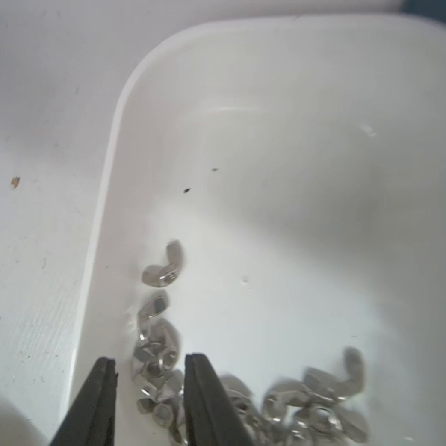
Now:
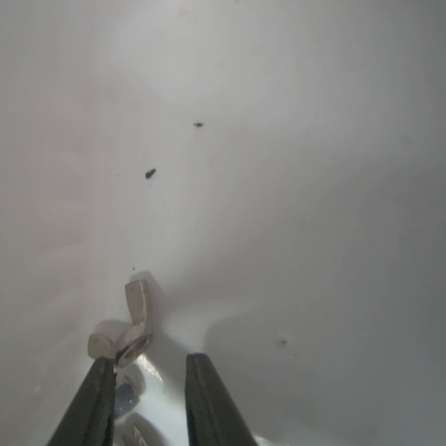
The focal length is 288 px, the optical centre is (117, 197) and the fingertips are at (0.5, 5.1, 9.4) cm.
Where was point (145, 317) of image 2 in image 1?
[175, 262]
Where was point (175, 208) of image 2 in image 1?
[197, 209]
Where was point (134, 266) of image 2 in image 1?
[171, 237]
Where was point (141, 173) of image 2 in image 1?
[182, 189]
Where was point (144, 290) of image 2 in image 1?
[177, 249]
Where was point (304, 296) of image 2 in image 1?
[253, 257]
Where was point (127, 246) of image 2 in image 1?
[169, 226]
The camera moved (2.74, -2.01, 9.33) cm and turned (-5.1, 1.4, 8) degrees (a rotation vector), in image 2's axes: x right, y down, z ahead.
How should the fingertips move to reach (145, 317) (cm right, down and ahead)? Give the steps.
Same point in image 1: (175, 262)
Lens distortion: small
Corrected for the turn = (175, 262) rotated by (5.1, -1.4, -8) degrees = (173, 227)
Disparity in y = 227 - 317 = -90 px
Pixels from centre = 227 - 197 = 30 px
Depth = (focal length * move down - pixels from centre * move ahead) / disparity = (288 * (-2.01) - 30 * 9.33) / (-90) = (-578.88 - 279.9) / (-90) = -858.78 / (-90) = 9.5 cm
Right of the camera ≈ 0.9 cm
Down from the camera ≈ 3.7 cm
Offset = (right, down, depth) - fingertips = (0.9, 3.7, 9.5) - (0.5, 5.1, 9.4) = (0.4, -1.4, 0.1) cm
If I closed now, would that point be between the fingertips? maybe
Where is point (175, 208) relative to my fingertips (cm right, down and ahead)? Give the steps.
Same point in image 1: (197, 209)
Lens distortion: small
Corrected for the turn = (197, 209) rotated by (5.1, -1.4, -8) degrees = (189, 173)
Disparity in y = 173 - 208 = -35 px
Pixels from centre = 173 - 197 = -24 px
Depth = (focal length * move down - pixels from centre * move ahead) / disparity = (288 * (-2.01) - (-24) * 9.33) / (-35) = (-578.88 - (-223.92)) / (-35) = -354.96 / (-35) = 10.1 cm
Right of the camera = (x - centre x) * depth / focal length = (175 - 117) * 10.1 / 288 = 2.0 cm
Down from the camera = (y - centre y) * depth / focal length = (208 - 197) * 10.1 / 288 = 0.4 cm
Offset = (right, down, depth) - fingertips = (2.0, 0.4, 10.1) - (0.5, 5.1, 9.4) = (1.5, -4.7, 0.7) cm
If I closed now, would that point be between the fingertips? no
